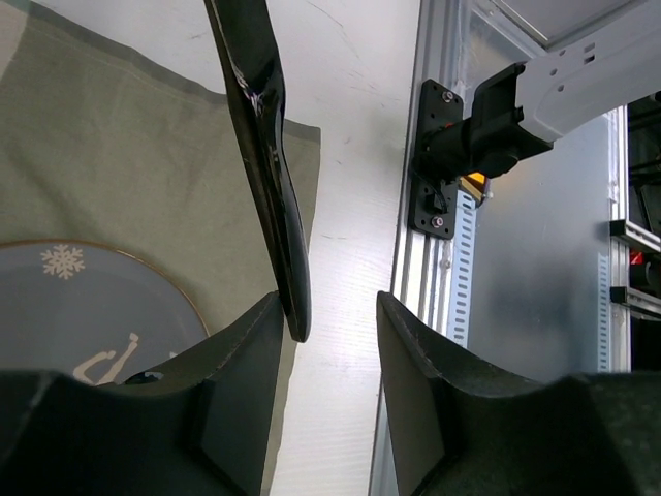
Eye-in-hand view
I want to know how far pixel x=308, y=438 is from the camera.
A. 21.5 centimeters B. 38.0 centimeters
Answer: B.
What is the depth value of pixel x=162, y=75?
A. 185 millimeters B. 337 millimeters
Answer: B.
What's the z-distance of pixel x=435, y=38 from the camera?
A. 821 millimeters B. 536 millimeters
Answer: B.
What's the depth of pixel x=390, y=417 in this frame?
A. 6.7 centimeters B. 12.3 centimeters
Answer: B.
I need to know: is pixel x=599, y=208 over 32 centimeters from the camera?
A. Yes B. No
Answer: A.
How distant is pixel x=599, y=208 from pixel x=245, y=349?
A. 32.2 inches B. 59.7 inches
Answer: A.
